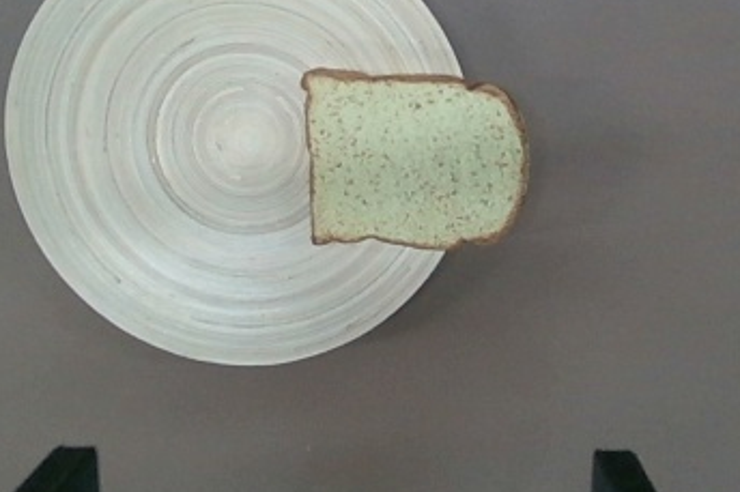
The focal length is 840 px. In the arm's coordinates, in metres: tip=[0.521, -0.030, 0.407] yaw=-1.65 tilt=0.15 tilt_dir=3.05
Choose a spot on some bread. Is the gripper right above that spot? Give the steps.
Bread: pixel (418, 153)
Where the gripper would land: (386, 112)
Error right in the picture ≈ 0.020 m
Error up in the picture ≈ -0.024 m
Picture right, in the arm's axes = (cos(yaw), sin(yaw)) = (cos(-1.65), sin(-1.65)) = (-0.079, -0.997)
Picture up, in the arm's axes = (-sin(yaw), cos(yaw)) = (0.997, -0.079)
Move = error right × picture right + error up × picture up = 0.020 × (-0.079, -0.997) + (-0.024) × (0.997, -0.079) = (-0.026, -0.018) m
Goal = tip + move = (0.521, -0.030) + (-0.026, -0.018) = (0.495, -0.048) m
Length of the move = √((-0.026)² + (-0.018)²) = 0.032 m
Lined up (within 0.02 m)? 0.032 ≥ 0.02, so no
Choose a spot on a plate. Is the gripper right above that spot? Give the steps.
Plate: pixel (153, 110)
Where the gripper would land: (386, 112)
Error right in the picture ≈ -0.153 m
Error up in the picture ≈ -0.001 m
Picture right, in the arm's axes = (cos(yaw), sin(yaw)) = (cos(-1.65), sin(-1.65)) = (-0.079, -0.997)
Picture up, in the arm's axes = (-sin(yaw), cos(yaw)) = (0.997, -0.079)
Move = error right × picture right + error up × picture up = -0.153 × (-0.079, -0.997) + (-0.001) × (0.997, -0.079) = (0.011, 0.153) m
Goal = tip + move = (0.521, -0.030) + (0.011, 0.153) = (0.532, 0.123) m
Length of the move = √(0.011² + 0.153²) = 0.153 m
Lined up (within 0.02 m)? 0.153 ≥ 0.02, so no
